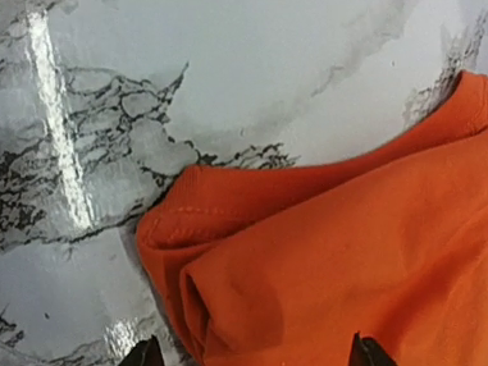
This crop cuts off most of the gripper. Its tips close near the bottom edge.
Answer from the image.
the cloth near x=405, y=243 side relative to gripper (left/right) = Right
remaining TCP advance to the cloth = 62 mm
